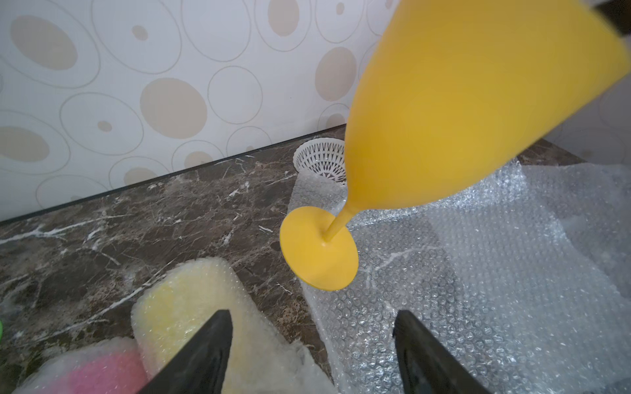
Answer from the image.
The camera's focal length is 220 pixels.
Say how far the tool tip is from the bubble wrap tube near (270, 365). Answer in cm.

12.7 cm

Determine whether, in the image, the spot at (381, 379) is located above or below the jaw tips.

below

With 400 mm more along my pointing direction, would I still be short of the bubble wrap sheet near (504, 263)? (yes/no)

no

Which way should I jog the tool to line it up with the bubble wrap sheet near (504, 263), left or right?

right

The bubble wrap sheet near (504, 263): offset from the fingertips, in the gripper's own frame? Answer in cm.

right by 26.2 cm; down by 12.3 cm; forward by 16.7 cm

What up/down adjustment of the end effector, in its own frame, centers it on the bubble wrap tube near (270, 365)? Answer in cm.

down by 11.5 cm

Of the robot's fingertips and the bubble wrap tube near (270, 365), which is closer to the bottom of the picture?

the bubble wrap tube near (270, 365)

